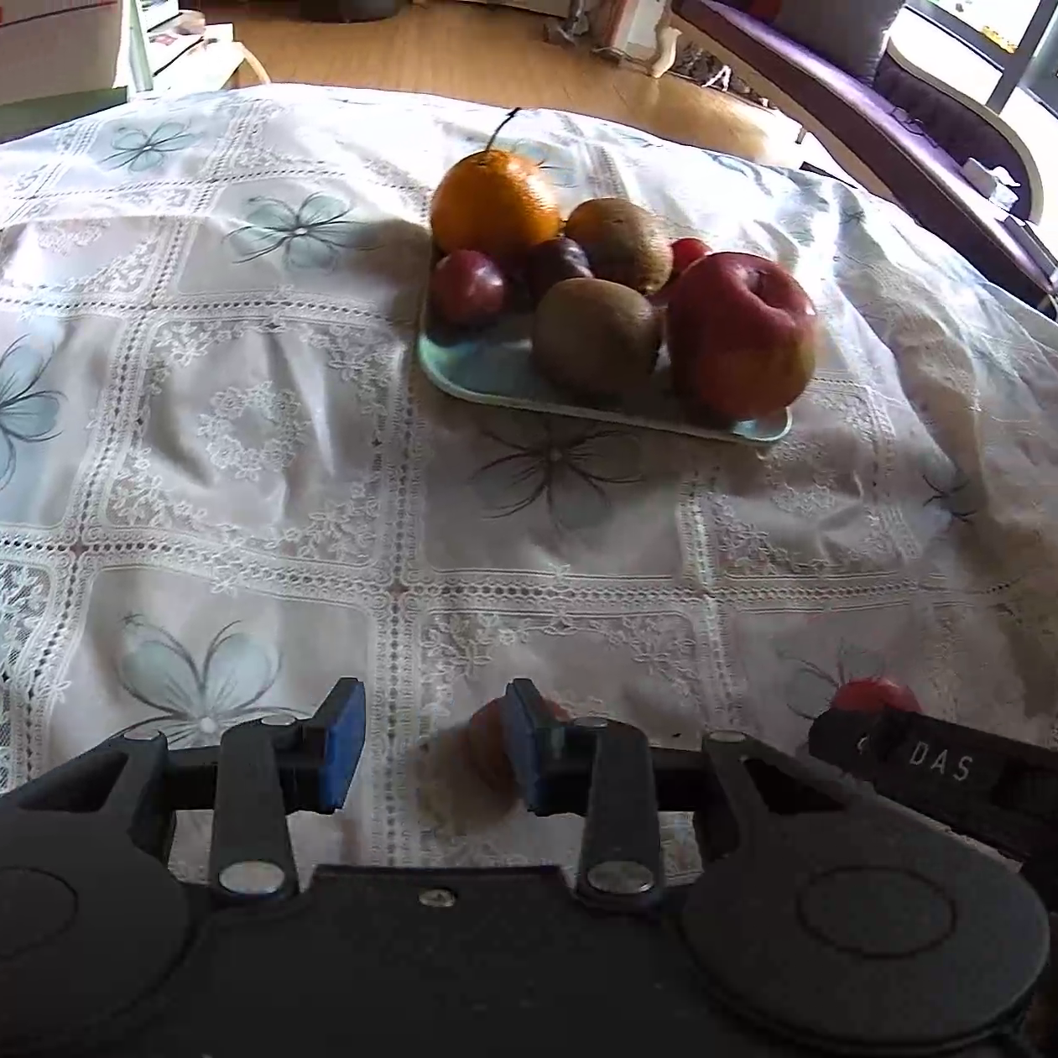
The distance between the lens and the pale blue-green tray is 272 mm.
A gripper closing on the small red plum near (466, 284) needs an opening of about 36 mm.
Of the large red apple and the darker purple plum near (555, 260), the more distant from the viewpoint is the darker purple plum.
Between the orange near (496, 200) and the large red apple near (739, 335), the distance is 130 mm.
